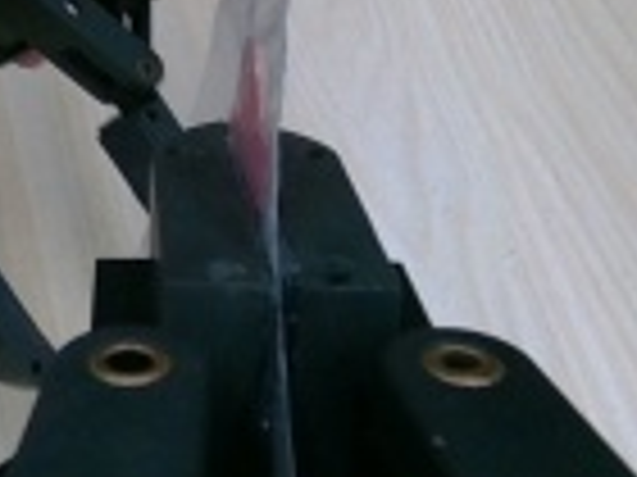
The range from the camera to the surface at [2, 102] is 13.8 inches.
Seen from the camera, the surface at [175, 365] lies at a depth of 2.8 inches.
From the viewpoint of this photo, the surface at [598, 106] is 15.7 inches away.
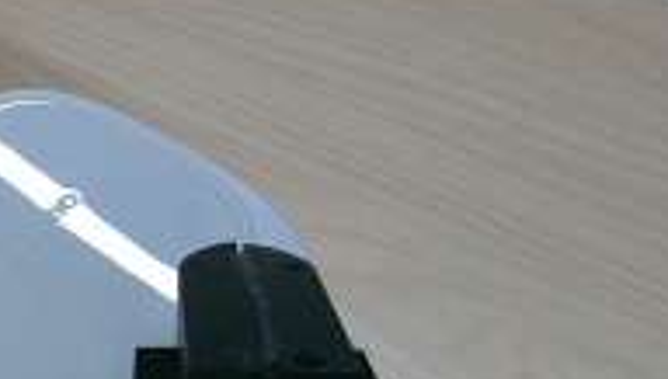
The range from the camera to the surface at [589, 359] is 10.1 inches.
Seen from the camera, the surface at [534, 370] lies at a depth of 9.9 inches.
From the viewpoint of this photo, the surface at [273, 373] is 3.0 inches away.
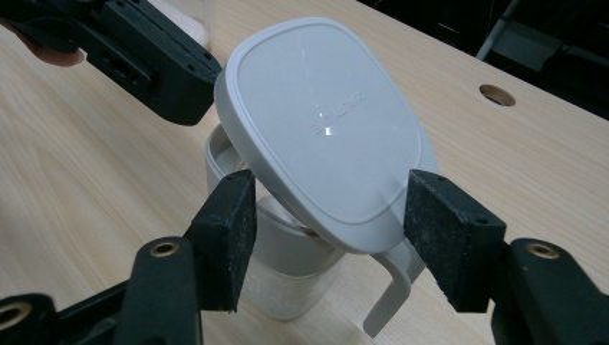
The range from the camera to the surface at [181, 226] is 8.6 inches.
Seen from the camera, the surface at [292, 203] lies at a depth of 4.1 inches.
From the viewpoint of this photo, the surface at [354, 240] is 4.3 inches away.
